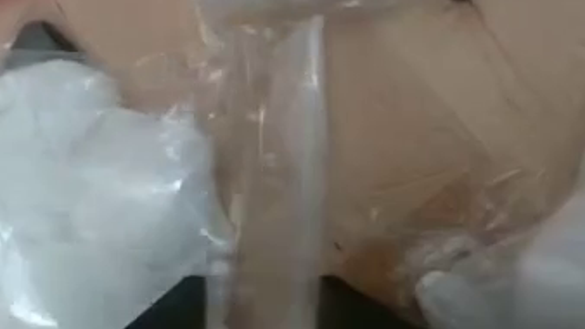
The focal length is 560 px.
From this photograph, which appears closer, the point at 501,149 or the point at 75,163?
the point at 501,149

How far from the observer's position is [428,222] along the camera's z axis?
0.333ft

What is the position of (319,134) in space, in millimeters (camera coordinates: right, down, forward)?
(5, -6, 108)

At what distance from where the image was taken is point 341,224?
107 mm

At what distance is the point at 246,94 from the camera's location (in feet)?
0.372

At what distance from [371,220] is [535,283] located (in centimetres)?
2.8

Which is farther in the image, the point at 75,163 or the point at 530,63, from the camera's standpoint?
the point at 75,163

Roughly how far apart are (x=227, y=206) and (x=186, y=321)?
35mm

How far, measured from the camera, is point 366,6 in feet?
0.342

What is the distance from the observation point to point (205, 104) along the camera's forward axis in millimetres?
117

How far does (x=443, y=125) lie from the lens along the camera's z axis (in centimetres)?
10.0

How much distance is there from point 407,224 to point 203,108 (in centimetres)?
4.7

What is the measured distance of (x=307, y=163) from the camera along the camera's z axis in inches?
4.30

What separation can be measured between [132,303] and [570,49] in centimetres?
8.9

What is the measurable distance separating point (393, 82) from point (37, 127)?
0.258 feet

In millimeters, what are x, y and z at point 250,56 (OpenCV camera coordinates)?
(-9, -21, 113)

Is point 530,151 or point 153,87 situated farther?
point 153,87

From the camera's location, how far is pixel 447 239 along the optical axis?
0.329 ft

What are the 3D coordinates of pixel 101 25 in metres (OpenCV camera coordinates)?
(-0.045, -0.033, 0.129)

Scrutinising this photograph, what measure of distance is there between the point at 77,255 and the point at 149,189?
0.078 ft

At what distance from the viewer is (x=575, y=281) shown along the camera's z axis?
3.42 inches
